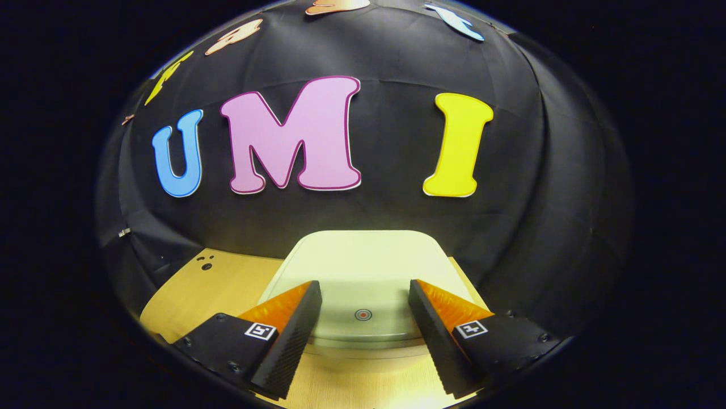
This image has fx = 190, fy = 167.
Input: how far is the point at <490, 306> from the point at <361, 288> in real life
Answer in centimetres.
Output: 74.5 centimetres
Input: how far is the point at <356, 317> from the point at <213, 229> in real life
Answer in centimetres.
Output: 67.5 centimetres
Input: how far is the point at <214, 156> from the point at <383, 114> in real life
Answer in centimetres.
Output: 45.6 centimetres
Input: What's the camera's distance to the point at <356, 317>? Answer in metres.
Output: 0.135 metres
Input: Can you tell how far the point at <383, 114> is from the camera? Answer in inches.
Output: 13.2 inches
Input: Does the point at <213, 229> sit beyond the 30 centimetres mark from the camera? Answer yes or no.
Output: yes
